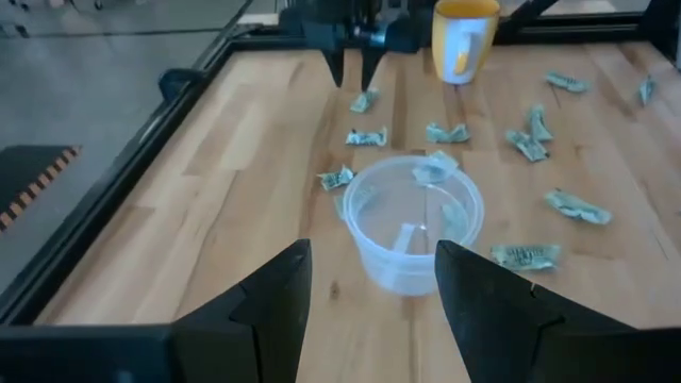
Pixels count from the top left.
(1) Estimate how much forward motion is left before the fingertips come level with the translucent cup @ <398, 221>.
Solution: roughly 23.1 cm
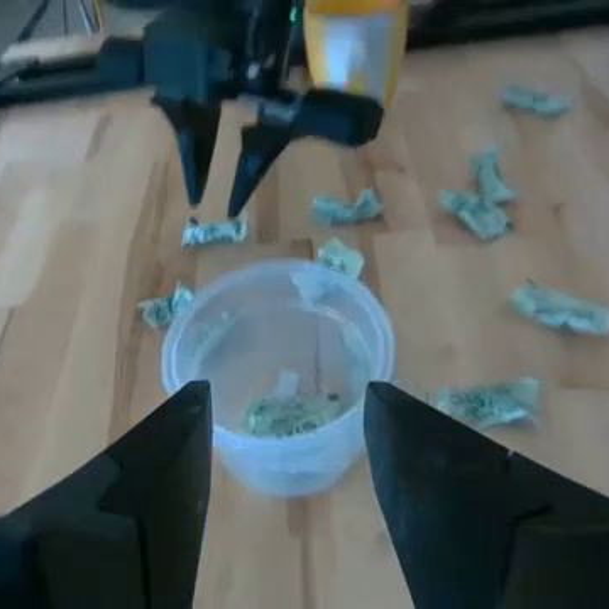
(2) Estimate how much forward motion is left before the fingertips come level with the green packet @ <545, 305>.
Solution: roughly 22.0 cm
